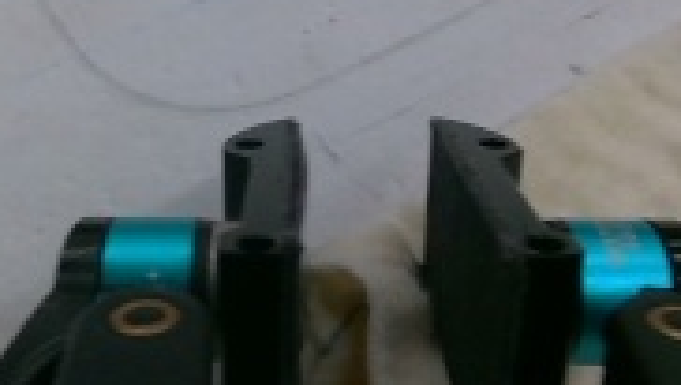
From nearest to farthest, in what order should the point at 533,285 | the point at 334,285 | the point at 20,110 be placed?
the point at 533,285, the point at 334,285, the point at 20,110

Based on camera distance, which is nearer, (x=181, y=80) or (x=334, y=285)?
(x=334, y=285)

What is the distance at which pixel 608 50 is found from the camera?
0.449 ft

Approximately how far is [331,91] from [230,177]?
3.8 centimetres

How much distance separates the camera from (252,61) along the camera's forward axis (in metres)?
0.13

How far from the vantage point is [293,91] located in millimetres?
126

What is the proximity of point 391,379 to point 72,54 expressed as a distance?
0.07 metres

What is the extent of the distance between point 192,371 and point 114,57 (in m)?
0.08

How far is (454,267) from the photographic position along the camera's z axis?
88mm

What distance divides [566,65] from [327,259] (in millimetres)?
60

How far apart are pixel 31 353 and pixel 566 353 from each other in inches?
1.91

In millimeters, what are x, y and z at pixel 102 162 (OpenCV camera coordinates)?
(-35, -4, 117)

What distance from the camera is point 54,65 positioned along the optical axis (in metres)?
0.12

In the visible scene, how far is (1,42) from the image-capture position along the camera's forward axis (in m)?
0.12

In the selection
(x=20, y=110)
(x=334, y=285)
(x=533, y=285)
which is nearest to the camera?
(x=533, y=285)

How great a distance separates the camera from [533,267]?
7.3 centimetres

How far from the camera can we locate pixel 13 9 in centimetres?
12.8

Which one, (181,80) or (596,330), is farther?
(181,80)

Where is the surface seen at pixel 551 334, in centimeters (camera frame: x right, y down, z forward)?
(1.9, 1.3, 7.5)

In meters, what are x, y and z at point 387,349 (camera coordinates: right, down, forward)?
(0.005, 0.018, 0.095)

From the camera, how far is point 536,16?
0.454 feet

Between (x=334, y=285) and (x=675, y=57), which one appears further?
(x=675, y=57)
